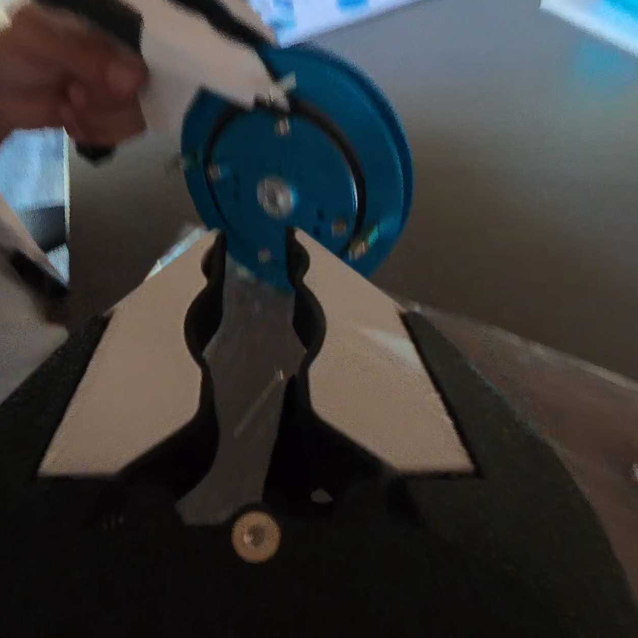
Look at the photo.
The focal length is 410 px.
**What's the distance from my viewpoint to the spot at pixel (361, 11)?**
Roughly 0.378 meters from the viewpoint.

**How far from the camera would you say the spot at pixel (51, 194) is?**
About 1.333 meters from the camera.

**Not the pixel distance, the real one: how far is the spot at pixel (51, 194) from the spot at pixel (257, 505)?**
~1.587 meters

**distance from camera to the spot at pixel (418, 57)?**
It's 0.337 meters away.

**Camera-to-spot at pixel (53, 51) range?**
It's roughly 0.166 meters from the lens.

